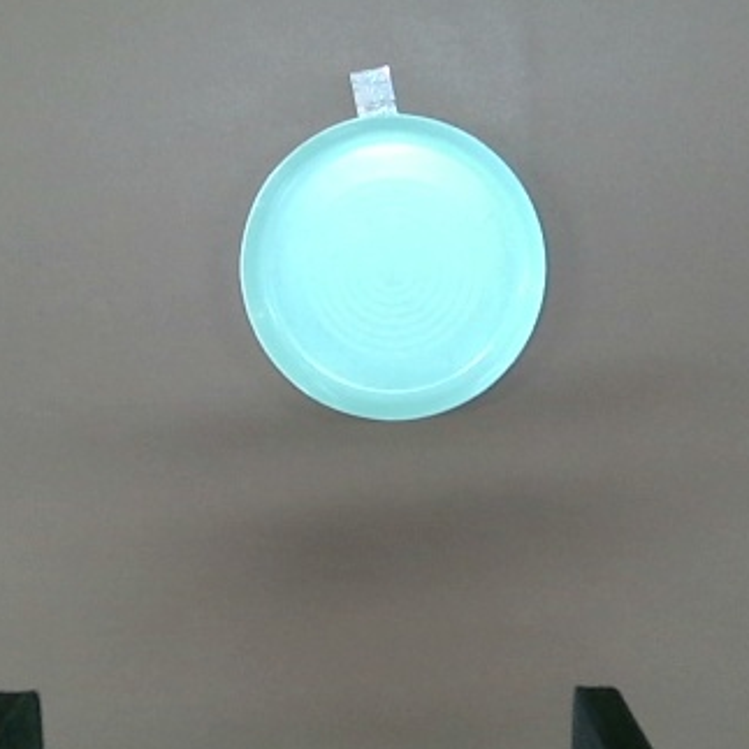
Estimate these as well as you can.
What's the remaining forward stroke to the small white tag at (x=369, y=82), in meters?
0.391 m
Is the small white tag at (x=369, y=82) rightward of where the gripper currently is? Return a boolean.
true
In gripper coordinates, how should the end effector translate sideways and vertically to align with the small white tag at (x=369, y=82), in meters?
right: 0.013 m / up: 0.200 m
